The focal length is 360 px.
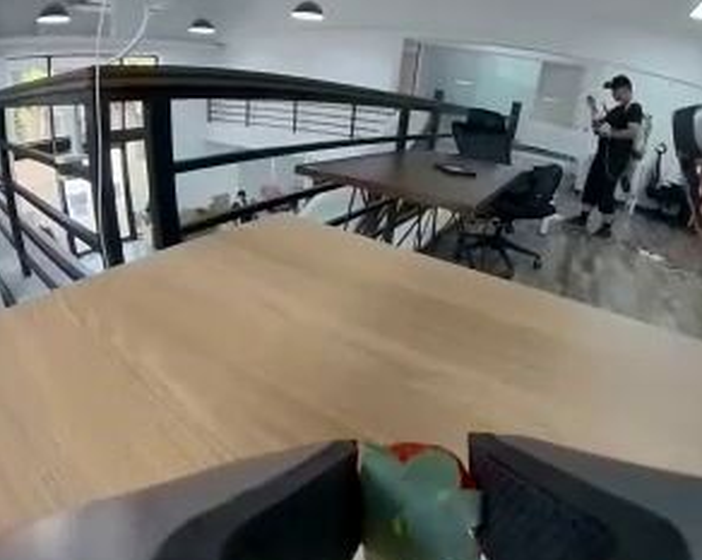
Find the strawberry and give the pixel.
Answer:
(417, 517)

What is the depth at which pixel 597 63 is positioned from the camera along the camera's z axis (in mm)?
4296

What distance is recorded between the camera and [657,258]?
9.570ft

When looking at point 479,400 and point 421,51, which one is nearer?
point 479,400

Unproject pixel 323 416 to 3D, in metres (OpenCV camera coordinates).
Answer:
(-0.021, 0.099, 0.257)

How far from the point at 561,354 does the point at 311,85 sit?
1187mm

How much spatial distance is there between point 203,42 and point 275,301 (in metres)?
8.771

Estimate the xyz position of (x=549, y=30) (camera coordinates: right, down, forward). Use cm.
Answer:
(299.9, -393.4, 441.5)

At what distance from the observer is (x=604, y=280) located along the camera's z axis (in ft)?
7.873

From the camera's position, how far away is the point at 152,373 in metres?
0.281

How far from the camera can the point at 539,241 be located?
3032 millimetres

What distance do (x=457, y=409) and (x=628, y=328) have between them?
274 mm

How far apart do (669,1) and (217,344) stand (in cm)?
681.4

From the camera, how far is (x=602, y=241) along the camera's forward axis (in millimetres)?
3185

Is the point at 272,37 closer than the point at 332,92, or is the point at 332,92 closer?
the point at 332,92

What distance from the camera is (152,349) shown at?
1.007 feet

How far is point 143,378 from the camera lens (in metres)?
0.275
